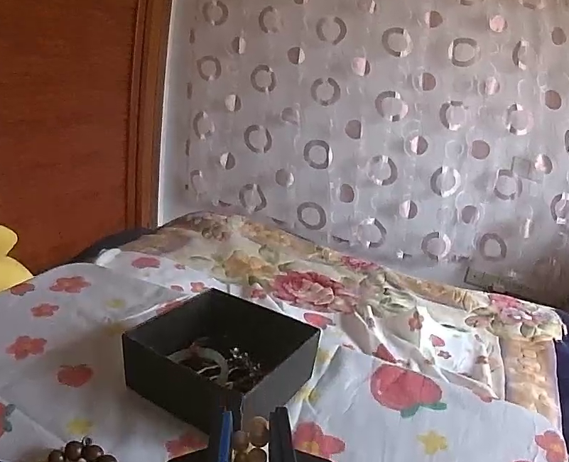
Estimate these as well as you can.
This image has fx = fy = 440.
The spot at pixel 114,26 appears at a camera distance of one hundred seventeen centimetres.
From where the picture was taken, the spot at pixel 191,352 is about thirty-nine centimetres away.
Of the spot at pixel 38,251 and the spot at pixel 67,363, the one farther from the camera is the spot at pixel 38,251.
